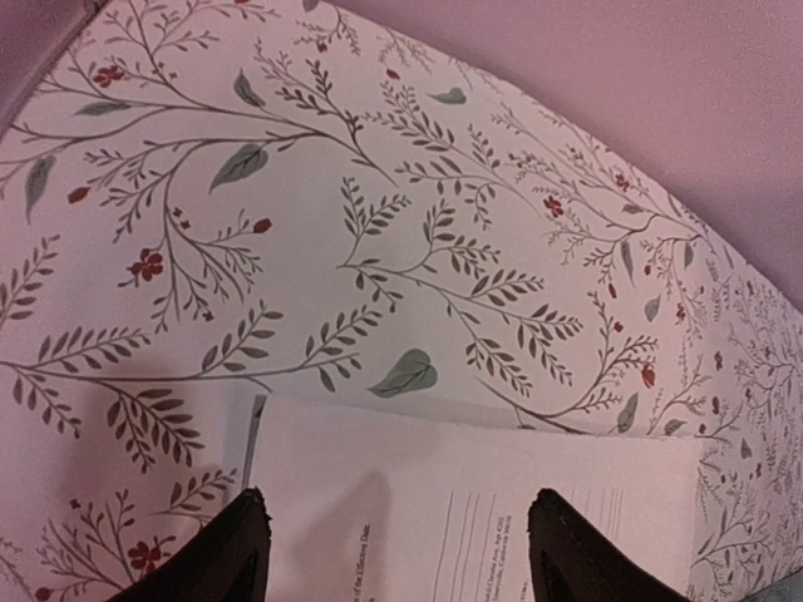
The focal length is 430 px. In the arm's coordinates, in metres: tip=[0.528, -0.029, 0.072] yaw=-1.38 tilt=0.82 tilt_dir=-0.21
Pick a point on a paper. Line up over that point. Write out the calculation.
Paper: at (394, 508)
Where the gripper would land: (329, 479)
Error right in the picture ≈ 0.027 m
Error up in the picture ≈ -0.013 m
Picture right, in the arm's axes = (cos(yaw), sin(yaw)) = (cos(-1.38), sin(-1.38)) = (0.190, -0.982)
Picture up, in the arm's axes = (-sin(yaw), cos(yaw)) = (0.982, 0.190)
Move = error right × picture right + error up × picture up = 0.027 × (0.190, -0.982) + (-0.013) × (0.982, 0.190) = (-0.008, -0.029) m
New position = tip + move = (0.528, -0.029) + (-0.008, -0.029) = (0.520, -0.058) m
Distance to move = √((-0.008)² + (-0.029)²) = 0.030 m
Lined up to begin with (within 0.02 m)? 0.030 ≥ 0.02, so no
